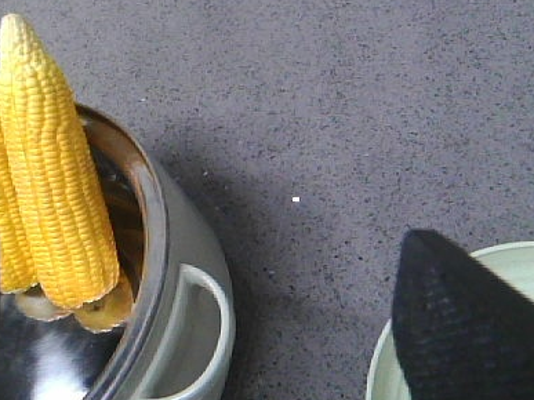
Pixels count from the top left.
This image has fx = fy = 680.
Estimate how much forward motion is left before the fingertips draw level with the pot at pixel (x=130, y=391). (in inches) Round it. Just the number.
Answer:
6
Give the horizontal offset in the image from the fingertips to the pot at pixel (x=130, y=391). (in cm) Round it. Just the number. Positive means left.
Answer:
3
